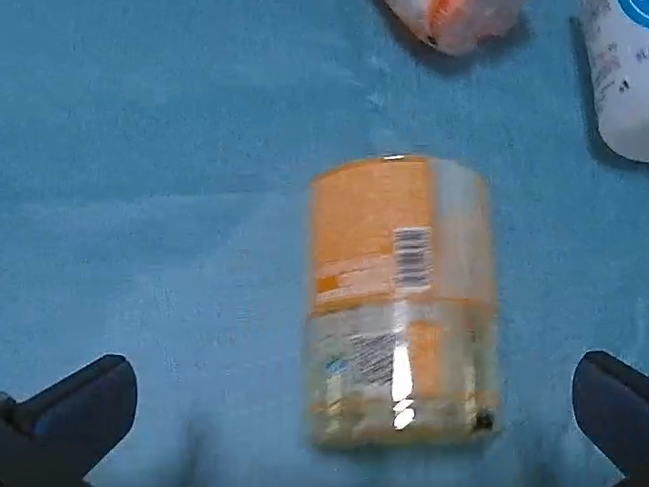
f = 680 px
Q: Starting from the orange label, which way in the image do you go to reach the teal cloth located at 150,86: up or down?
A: Up
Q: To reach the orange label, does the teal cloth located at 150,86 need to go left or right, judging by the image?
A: Right
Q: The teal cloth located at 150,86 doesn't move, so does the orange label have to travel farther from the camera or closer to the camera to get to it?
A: Farther
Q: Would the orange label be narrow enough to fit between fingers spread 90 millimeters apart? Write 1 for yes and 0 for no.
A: 1
